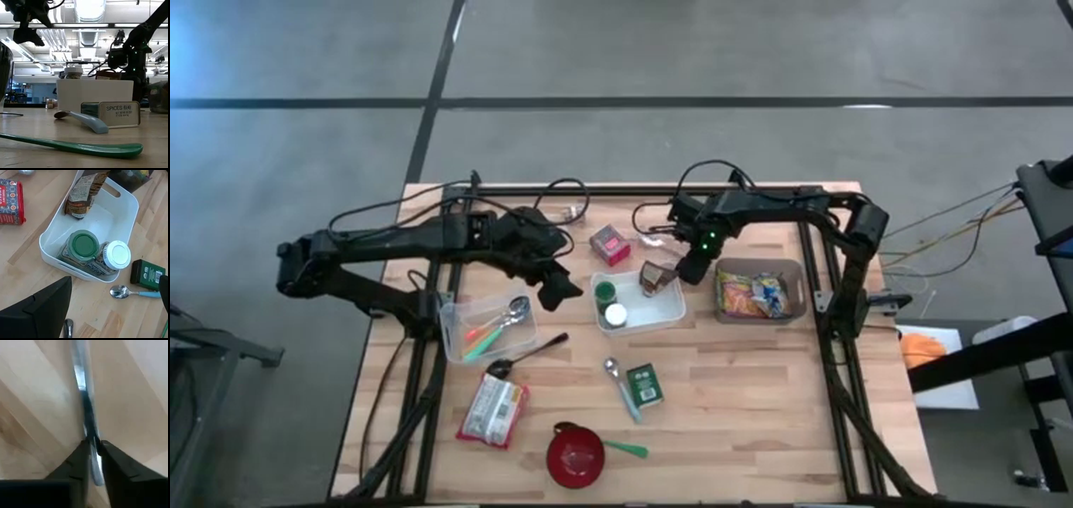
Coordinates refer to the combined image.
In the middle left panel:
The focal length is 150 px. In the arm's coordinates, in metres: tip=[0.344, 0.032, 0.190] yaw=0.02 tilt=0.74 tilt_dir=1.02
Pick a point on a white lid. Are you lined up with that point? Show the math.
White lid: at (118, 254)
Spot straight below the gripper: (60, 290)
Error right in the image: about 0.060 m
Error up in the image: about 0.050 m
Image right, in the arm's axes = (cos(yaw), sin(yaw)) = (cos(0.02), sin(0.02)) = (1.000, 0.020)
Image up, in the arm's axes = (-sin(yaw), cos(yaw)) = (-0.020, 1.000)
Move = error right * image right + error up * image up = 0.060 * (1.000, 0.020) + 0.050 * (-0.020, 1.000) = (0.059, 0.051) m
Target = tip + move = (0.344, 0.032) + (0.059, 0.051) = (0.403, 0.083) m
Distance to move = sqrt(0.059^2 + 0.051^2) = 0.078 m
Lined up (within 0.02 m)? 0.078 >= 0.02, so no
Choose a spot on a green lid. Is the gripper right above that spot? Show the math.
Green lid: at (85, 244)
Spot straight below the gripper: (60, 290)
Error right in the image: about 0.008 m
Error up in the image: about 0.058 m
Image right, in the arm's axes = (cos(yaw), sin(yaw)) = (cos(0.02), sin(0.02)) = (1.000, 0.020)
Image up, in the arm's axes = (-sin(yaw), cos(yaw)) = (-0.020, 1.000)
Move = error right * image right + error up * image up = 0.008 * (1.000, 0.020) + 0.058 * (-0.020, 1.000) = (0.007, 0.058) m
Target = tip + move = (0.344, 0.032) + (0.007, 0.058) = (0.351, 0.090) m
Distance to move = sqrt(0.007^2 + 0.058^2) = 0.058 m
Lined up (within 0.02 m)? 0.058 >= 0.02, so no
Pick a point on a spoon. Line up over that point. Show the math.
Spoon: at (129, 292)
Spot straight below the gripper: (60, 290)
Error right in the image: about 0.151 m
Error up in the image: about -0.004 m
Image right, in the arm's axes = (cos(yaw), sin(yaw)) = (cos(0.02), sin(0.02)) = (1.000, 0.020)
Image up, in the arm's axes = (-sin(yaw), cos(yaw)) = (-0.020, 1.000)
Move = error right * image right + error up * image up = 0.151 * (1.000, 0.020) + (-0.004) * (-0.020, 1.000) = (0.151, -0.001) m
Target = tip + move = (0.344, 0.032) + (0.151, -0.001) = (0.495, 0.031) m
Distance to move = sqrt(0.151^2 + (-0.001)^2) = 0.151 m
Already lined up (within 0.02 m)? 0.151 >= 0.02, so no
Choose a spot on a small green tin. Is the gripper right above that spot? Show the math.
Small green tin: at (148, 273)
Spot straight below the gripper: (60, 290)
Error right in the image: about 0.195 m
Error up in the image: about 0.039 m
Image right, in the arm's axes = (cos(yaw), sin(yaw)) = (cos(0.02), sin(0.02)) = (1.000, 0.020)
Image up, in the arm's axes = (-sin(yaw), cos(yaw)) = (-0.020, 1.000)
Move = error right * image right + error up * image up = 0.195 * (1.000, 0.020) + 0.039 * (-0.020, 1.000) = (0.194, 0.043) m
Target = tip + move = (0.344, 0.032) + (0.194, 0.043) = (0.538, 0.075) m
Distance to move = sqrt(0.194^2 + 0.043^2) = 0.199 m
Lined up (within 0.02 m)? 0.199 >= 0.02, so no
